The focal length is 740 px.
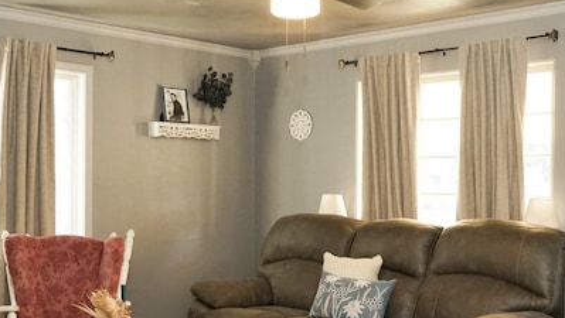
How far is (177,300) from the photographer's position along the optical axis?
19.7ft

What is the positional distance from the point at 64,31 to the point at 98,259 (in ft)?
5.40

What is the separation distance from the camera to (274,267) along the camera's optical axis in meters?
5.38

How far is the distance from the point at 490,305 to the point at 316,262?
1.40m

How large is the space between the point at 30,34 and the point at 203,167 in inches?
68.0

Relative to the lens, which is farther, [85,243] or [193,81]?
[193,81]

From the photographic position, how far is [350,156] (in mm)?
5883

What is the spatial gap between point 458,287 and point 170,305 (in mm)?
2529

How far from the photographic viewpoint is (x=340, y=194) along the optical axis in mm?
5949

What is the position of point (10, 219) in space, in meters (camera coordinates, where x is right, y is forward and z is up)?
(-1.77, 4.96, -0.40)

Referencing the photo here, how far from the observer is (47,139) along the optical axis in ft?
16.6

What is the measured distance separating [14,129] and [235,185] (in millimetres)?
2043

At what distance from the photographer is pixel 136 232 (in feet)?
18.9

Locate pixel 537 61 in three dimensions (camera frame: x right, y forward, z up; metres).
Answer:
(1.67, 4.82, 0.64)

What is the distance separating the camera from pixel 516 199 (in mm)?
4754

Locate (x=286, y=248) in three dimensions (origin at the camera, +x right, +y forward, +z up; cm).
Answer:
(3, 537, -65)

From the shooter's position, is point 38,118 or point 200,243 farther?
point 200,243

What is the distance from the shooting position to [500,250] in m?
4.29

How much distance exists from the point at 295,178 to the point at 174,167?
3.33 ft

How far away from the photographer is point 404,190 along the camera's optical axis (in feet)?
17.6
